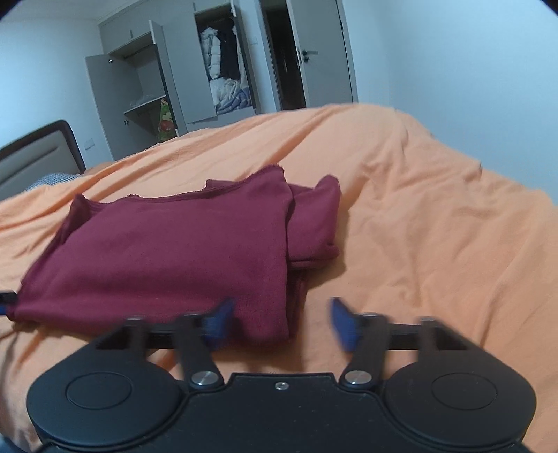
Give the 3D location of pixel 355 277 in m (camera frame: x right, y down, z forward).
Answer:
(0.056, 0.031, 0.200)

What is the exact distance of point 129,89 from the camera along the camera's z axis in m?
2.535

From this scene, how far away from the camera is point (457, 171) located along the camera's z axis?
30.2 centimetres

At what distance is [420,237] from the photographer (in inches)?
8.43

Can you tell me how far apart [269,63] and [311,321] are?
2.834 meters

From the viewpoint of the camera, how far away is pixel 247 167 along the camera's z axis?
1.519 feet

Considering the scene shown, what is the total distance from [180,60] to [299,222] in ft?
9.690

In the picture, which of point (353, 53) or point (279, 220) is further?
point (353, 53)

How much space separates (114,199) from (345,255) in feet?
1.667

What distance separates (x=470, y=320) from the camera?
0.437ft

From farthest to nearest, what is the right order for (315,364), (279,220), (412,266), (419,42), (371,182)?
(419,42) → (371,182) → (279,220) → (412,266) → (315,364)

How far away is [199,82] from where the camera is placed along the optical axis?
2.357 metres

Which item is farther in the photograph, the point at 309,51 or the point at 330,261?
the point at 309,51

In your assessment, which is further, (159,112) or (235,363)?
(159,112)

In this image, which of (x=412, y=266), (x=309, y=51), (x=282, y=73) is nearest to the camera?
(x=412, y=266)

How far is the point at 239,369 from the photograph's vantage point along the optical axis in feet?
0.503

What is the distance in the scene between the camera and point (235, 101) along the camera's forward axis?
2509mm

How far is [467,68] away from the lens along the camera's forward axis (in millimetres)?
1037

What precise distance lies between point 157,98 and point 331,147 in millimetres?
2953

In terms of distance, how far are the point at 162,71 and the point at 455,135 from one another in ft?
8.692

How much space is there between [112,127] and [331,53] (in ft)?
8.295

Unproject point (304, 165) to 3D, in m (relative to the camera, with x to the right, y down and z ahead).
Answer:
(0.032, -0.116, 0.405)

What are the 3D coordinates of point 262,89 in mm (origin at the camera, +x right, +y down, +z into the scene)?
(-239, -1591, 2451)
